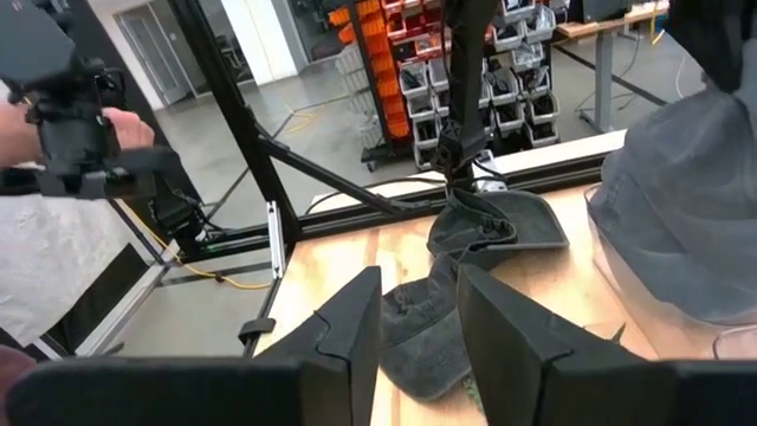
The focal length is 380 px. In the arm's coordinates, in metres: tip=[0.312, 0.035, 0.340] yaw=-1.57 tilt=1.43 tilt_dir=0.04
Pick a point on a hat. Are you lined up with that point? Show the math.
Hat: pixel (424, 362)
Where the gripper would land if lowered straight down: below the picture
Offset right in the picture ≈ -0.048 m
Offset up in the picture ≈ 0.225 m
Picture right, in the arm's axes = (cos(yaw), sin(yaw)) = (cos(-1.57), sin(-1.57)) = (0.001, -1.000)
Picture up, in the arm's axes = (-sin(yaw), cos(yaw)) = (1.000, 0.001)
Move = offset right × picture right + offset up × picture up = -0.048 × (0.001, -1.000) + 0.225 × (1.000, 0.001) = (0.225, 0.048) m
New position = tip + move = (0.312, 0.035) + (0.225, 0.048) = (0.537, 0.083) m
Distance to move = √(0.225² + 0.048²) = 0.230 m
Lined up (within 0.02 m)? 0.230 ≥ 0.02, so no
